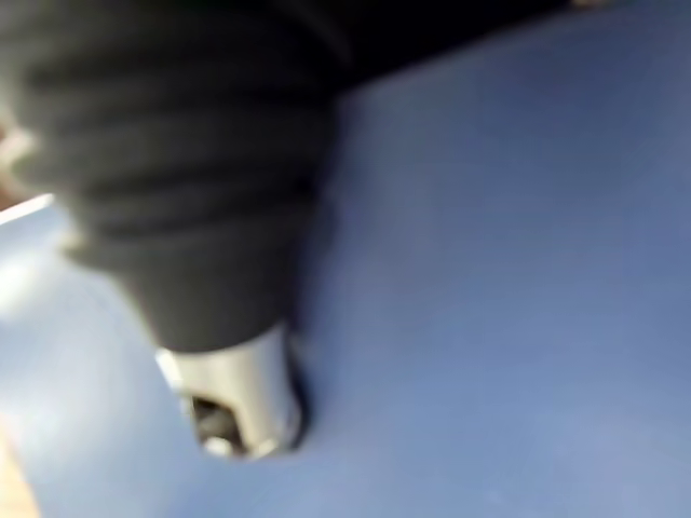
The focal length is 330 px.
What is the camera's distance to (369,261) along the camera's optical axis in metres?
0.132

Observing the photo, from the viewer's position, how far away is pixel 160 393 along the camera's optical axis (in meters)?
0.136

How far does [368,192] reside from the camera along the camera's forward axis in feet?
0.421

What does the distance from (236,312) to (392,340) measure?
62 mm

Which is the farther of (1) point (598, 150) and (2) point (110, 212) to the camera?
(1) point (598, 150)

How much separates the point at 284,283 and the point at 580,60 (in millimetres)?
123

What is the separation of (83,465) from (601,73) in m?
0.289

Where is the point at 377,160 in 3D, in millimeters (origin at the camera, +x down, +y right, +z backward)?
(-42, 15, -126)

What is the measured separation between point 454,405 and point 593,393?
0.046 metres

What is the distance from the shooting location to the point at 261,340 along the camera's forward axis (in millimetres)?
122

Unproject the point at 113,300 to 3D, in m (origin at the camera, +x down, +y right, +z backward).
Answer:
(0.011, -0.078, -0.114)

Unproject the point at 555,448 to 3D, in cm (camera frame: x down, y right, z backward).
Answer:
(4.8, 5.8, -8.6)

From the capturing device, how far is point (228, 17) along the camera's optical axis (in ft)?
0.164

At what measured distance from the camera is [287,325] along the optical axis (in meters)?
0.135

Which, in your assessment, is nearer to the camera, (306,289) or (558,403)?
(558,403)

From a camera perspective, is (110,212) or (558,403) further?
(558,403)

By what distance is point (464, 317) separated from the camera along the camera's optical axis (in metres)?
0.123

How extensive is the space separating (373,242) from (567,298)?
0.230ft

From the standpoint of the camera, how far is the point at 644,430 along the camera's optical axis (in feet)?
0.202

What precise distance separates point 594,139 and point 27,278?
0.196 metres

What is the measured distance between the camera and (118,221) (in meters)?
0.077

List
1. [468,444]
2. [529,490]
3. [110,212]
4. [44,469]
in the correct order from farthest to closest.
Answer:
[44,469]
[468,444]
[529,490]
[110,212]

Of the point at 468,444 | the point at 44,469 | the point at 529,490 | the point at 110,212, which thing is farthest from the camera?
the point at 44,469
